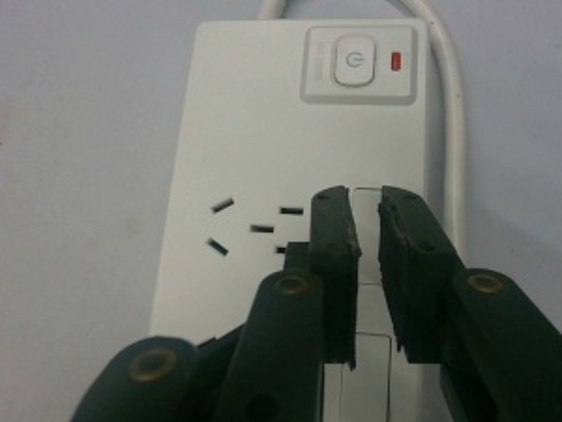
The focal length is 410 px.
Q: Is a small leftward camera yaw a good way to centre the red indicator?
A: no
Q: Trimming one side off the image so that the red indicator is cut out, which side goes, the left or right?
A: right
